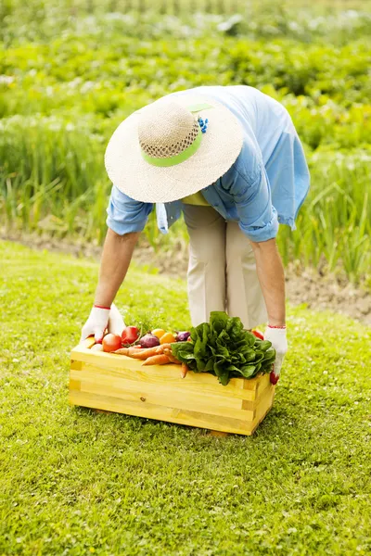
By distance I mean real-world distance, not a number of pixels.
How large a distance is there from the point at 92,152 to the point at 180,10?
8071 mm

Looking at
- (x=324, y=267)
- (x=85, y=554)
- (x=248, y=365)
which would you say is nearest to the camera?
(x=85, y=554)

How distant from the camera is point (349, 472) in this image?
2.64 meters

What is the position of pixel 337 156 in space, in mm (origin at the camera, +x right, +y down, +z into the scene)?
(1019, -820, 4891)

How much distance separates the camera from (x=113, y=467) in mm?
2615

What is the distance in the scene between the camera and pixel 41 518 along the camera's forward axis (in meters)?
2.32

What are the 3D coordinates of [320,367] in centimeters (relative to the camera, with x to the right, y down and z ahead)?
(65, 43, 348)

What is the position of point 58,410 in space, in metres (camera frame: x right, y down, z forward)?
(-0.52, 0.54, 2.99)

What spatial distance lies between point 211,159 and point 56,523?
1.28m

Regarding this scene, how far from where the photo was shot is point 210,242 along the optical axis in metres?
3.14

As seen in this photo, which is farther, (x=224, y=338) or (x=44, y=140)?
(x=44, y=140)

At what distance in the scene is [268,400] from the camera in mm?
3010

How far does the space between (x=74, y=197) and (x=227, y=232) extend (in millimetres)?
2141

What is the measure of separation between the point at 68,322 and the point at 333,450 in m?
1.65

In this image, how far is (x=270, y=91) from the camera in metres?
6.75

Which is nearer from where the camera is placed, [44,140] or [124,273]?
[124,273]

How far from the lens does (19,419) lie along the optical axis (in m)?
2.89

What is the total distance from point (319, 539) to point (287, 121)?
5.57 feet

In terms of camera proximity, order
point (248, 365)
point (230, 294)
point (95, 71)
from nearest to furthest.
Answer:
1. point (248, 365)
2. point (230, 294)
3. point (95, 71)

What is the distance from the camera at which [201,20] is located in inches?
428

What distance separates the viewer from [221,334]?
8.98ft

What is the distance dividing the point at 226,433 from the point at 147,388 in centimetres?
36

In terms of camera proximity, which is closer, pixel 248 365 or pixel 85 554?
pixel 85 554
